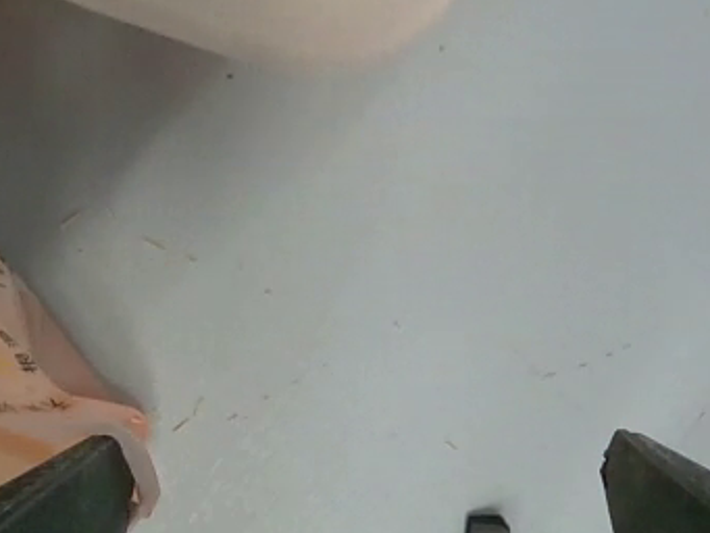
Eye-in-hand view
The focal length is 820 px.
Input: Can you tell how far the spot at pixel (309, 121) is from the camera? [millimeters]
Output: 351 millimeters
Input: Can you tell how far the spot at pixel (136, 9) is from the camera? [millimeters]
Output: 226 millimeters
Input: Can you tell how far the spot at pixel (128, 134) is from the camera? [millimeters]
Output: 329 millimeters
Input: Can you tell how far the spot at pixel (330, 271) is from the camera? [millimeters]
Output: 359 millimeters
